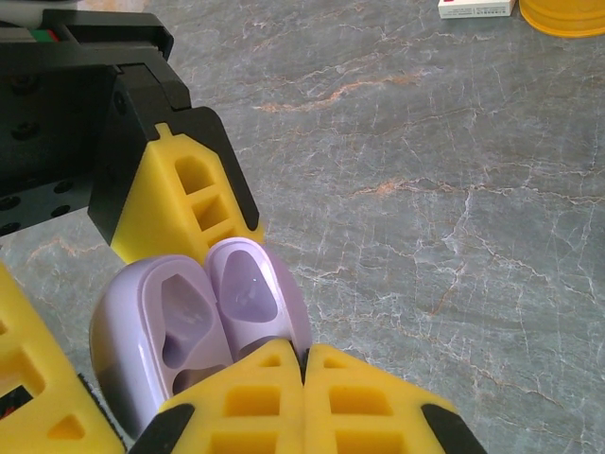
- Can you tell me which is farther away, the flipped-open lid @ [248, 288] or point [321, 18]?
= point [321, 18]
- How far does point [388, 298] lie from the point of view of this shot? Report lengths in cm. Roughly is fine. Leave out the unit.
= 26
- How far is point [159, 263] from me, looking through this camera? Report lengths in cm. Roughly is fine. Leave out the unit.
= 8
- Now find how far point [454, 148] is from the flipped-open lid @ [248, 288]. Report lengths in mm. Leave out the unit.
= 231
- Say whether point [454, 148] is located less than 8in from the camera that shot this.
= No
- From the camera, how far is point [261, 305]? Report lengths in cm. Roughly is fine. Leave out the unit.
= 9
